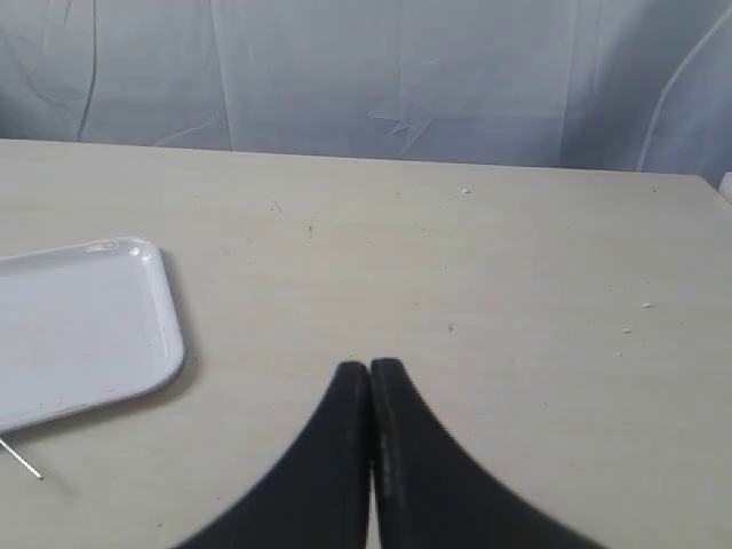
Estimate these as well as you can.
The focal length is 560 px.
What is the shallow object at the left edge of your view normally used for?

Holding or carrying things

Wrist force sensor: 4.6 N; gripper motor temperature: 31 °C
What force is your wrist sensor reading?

4.6 N

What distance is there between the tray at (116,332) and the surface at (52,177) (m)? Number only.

0.306

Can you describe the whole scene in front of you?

Your dark gripper fingers reach up from the bottom of the view over a light beige table with a few small marks and specks on it. A white tray with rounded corners is cut off by the left edge, with a thin, light-coloured stick-like object poking out near it. Behind the table hangs a wrinkled grey-blue sheet.

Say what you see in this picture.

A mostly bare, pale tabletop with a white tray partly in view on the left and dark gripper fingers at the bottom.

